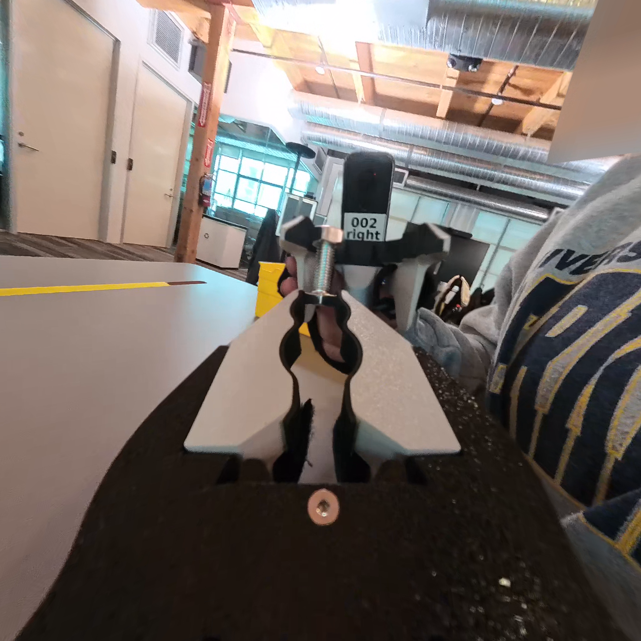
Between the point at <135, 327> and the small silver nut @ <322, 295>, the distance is 0.31 meters.
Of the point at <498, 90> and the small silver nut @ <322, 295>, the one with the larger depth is the point at <498, 90>.
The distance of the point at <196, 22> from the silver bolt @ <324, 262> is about 5.80 meters.
